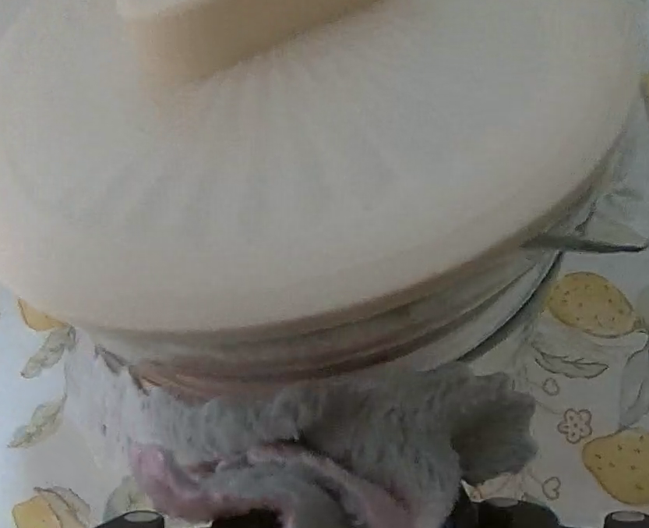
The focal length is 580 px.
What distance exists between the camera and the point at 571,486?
210mm

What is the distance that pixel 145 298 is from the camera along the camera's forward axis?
77mm

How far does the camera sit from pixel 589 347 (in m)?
0.239

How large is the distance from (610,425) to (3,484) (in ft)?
0.933

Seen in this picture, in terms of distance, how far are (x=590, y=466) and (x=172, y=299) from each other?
0.663 feet

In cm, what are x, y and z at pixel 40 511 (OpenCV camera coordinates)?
(-13.7, 11.0, 23.6)

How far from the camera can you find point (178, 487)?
0.094m

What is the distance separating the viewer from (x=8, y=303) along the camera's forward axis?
298mm

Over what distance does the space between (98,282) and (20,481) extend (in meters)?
0.225

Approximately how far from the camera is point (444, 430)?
0.097 meters

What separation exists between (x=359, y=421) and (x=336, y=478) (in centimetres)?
1.0

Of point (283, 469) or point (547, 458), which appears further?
point (547, 458)

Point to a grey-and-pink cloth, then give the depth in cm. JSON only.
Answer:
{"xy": [332, 473], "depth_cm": 9.0}

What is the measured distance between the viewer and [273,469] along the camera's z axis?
0.091 m

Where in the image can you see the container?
(466, 299)

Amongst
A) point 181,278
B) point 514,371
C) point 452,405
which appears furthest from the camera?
point 514,371

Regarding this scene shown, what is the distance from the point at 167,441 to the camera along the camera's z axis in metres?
0.098

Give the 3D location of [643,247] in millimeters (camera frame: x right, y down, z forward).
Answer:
(154, -11, 259)

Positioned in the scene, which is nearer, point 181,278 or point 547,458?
point 181,278
